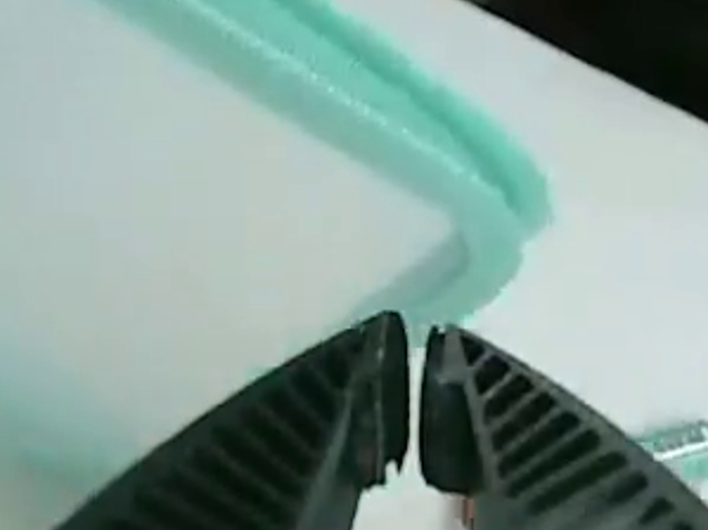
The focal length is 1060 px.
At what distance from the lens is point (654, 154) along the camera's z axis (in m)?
0.49

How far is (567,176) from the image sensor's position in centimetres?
46.7

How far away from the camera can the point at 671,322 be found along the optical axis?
41.4 cm

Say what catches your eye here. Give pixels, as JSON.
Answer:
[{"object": "pouch", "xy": [131, 204]}]

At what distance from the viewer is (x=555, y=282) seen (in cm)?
42.1

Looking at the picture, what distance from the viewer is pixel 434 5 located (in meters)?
0.55
